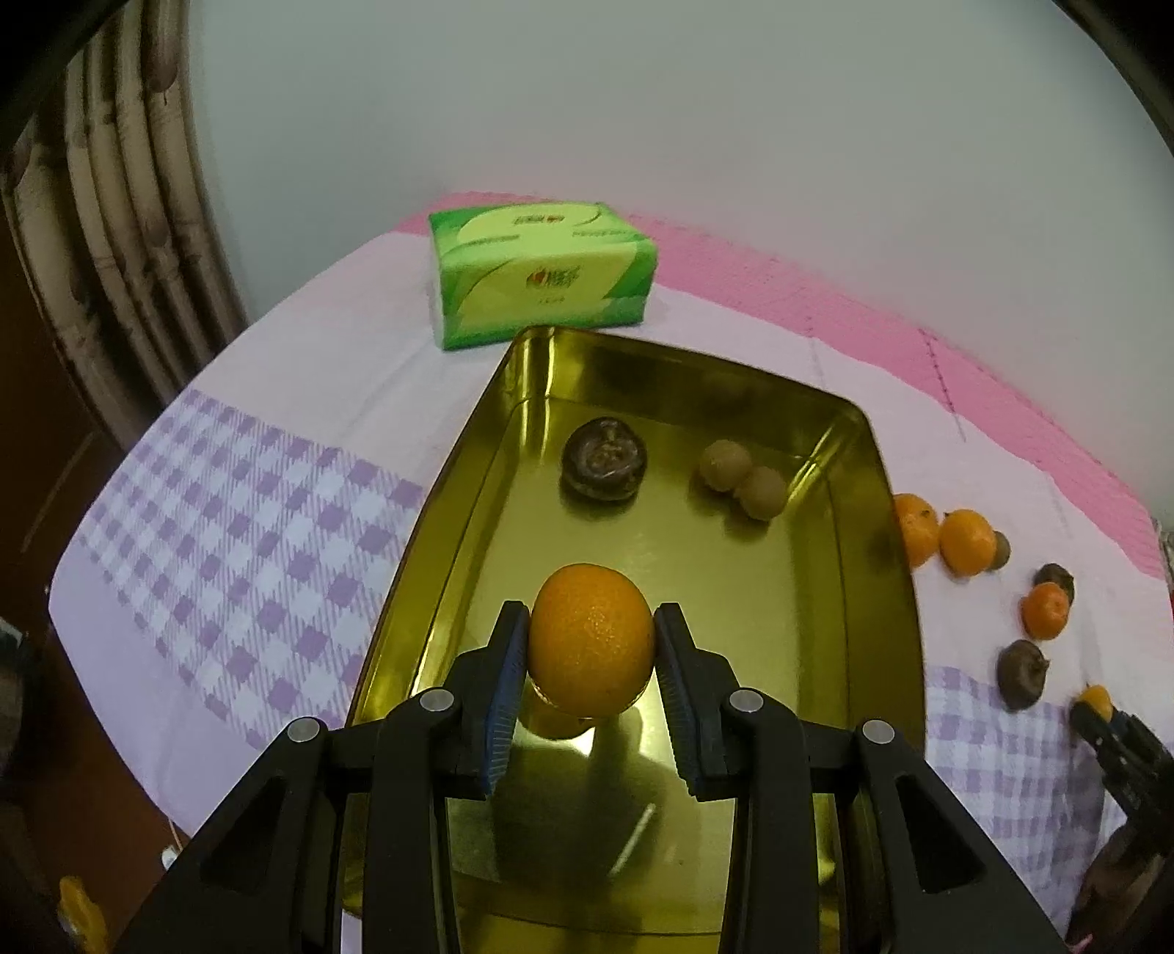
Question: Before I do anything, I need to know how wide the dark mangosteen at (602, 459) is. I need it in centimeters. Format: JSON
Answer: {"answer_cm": 3.7}

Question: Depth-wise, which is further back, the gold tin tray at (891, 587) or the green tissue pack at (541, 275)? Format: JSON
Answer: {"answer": "green tissue pack"}

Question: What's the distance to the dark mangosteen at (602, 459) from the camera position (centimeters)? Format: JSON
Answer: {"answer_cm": 19.2}

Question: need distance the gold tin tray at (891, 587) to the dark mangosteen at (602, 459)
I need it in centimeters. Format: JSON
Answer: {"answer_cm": 13.3}

